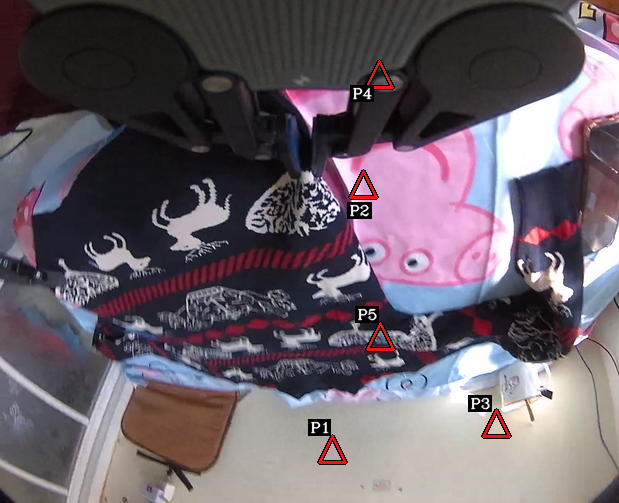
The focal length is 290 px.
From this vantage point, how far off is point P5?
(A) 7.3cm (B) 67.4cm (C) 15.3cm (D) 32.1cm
D
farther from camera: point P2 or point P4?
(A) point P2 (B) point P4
A
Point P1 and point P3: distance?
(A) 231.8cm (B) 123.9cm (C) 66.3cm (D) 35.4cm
D
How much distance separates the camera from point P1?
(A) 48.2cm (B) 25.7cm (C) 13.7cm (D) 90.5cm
A
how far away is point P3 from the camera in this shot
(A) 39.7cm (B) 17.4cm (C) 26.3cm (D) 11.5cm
A
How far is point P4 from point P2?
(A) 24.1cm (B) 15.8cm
B
